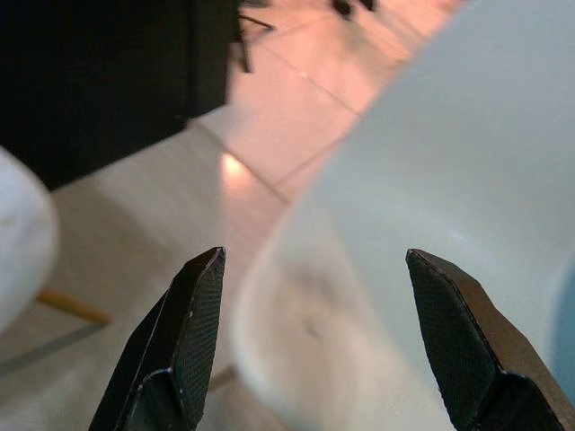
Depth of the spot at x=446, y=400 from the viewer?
85 mm
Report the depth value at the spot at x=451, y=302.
84 mm
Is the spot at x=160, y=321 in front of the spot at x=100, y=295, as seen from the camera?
Yes
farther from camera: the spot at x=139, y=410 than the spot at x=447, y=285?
No
